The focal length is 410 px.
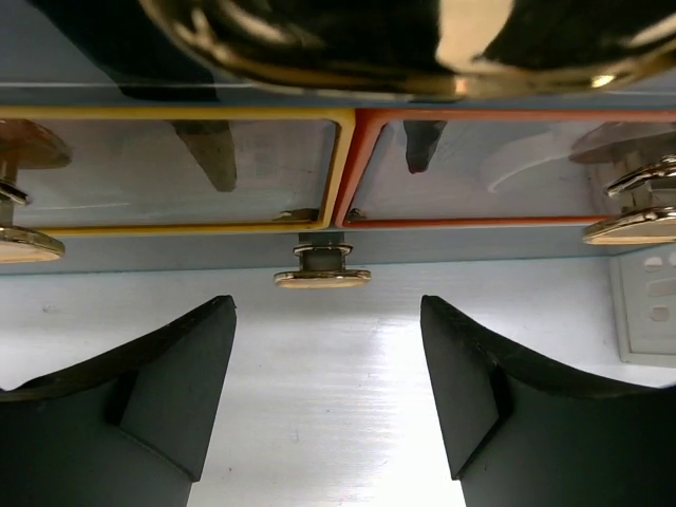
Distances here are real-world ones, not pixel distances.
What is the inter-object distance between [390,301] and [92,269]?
14.3 centimetres

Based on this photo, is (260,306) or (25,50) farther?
(260,306)

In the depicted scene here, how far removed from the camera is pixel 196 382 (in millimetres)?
111

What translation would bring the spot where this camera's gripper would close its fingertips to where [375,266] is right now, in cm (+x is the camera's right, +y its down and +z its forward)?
(2.4, -1.2, 6.4)

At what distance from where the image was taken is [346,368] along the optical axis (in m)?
0.204

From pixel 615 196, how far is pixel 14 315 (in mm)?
244

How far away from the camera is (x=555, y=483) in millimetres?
62

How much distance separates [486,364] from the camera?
83 millimetres

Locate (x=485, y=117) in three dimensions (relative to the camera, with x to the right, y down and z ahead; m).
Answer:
(0.025, -0.025, 0.071)

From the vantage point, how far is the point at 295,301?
0.678 feet

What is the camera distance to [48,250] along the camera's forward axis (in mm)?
92

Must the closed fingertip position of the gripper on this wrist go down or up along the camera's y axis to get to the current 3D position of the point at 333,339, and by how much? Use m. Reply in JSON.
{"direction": "down", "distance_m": 0.024}

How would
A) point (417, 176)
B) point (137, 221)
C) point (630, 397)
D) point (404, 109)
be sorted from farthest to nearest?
point (137, 221) > point (417, 176) > point (404, 109) > point (630, 397)

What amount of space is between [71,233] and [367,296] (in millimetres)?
132

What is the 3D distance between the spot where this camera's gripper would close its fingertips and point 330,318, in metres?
0.059

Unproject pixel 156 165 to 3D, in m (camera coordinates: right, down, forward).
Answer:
(-0.037, -0.019, 0.083)

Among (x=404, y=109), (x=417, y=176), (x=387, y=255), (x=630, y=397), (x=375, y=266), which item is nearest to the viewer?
(x=630, y=397)

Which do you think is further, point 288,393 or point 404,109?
point 288,393

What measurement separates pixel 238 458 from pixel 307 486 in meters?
0.035

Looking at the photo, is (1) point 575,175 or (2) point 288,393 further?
(2) point 288,393

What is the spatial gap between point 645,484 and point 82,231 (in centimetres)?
13.8

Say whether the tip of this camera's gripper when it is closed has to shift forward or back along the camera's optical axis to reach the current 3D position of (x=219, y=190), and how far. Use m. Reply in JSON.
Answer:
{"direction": "back", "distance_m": 0.052}

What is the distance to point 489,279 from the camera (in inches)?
8.62

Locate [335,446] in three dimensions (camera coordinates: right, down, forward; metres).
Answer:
(-0.003, 0.089, 0.196)

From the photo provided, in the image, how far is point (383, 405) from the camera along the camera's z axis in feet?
0.663

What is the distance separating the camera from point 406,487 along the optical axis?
0.643 feet
